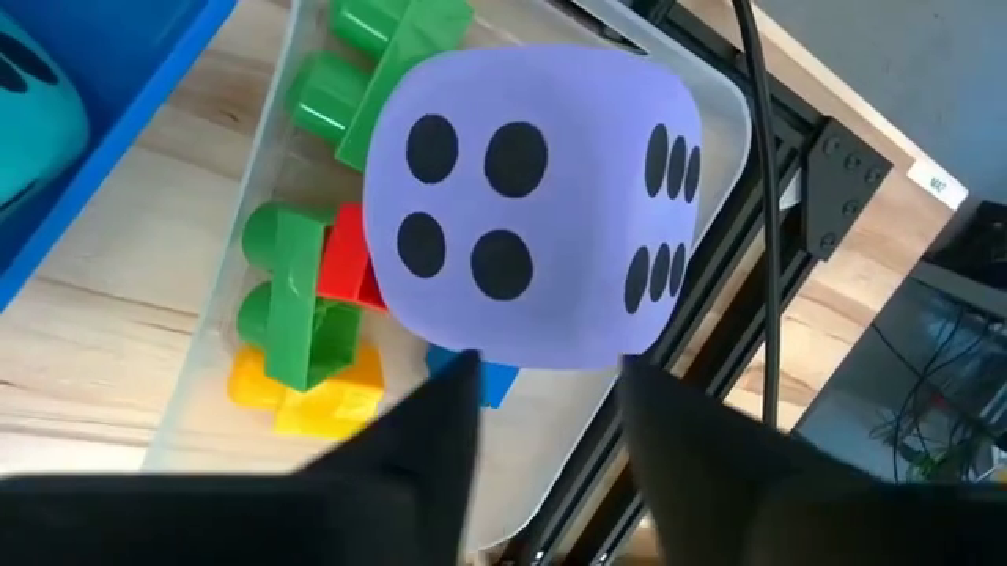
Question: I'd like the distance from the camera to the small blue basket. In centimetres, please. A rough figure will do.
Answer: That's 16 cm.

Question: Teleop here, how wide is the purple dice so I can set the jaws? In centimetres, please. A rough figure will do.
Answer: Best guess: 9 cm.

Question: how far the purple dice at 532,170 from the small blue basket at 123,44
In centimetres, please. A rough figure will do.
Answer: I get 15 cm.

